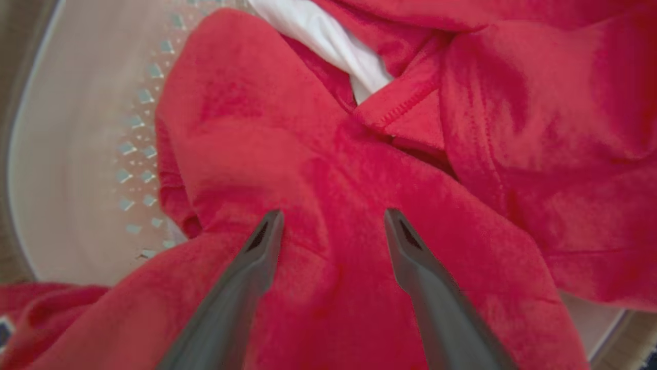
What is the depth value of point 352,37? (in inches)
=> ~5.2 inches
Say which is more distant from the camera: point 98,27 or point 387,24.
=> Point 387,24
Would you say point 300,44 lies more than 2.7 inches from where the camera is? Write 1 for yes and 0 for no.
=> 1
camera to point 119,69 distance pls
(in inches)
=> ~4.1 inches
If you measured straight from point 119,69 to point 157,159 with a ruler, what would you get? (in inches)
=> ~1.8 inches
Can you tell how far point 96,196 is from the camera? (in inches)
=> ~4.2 inches
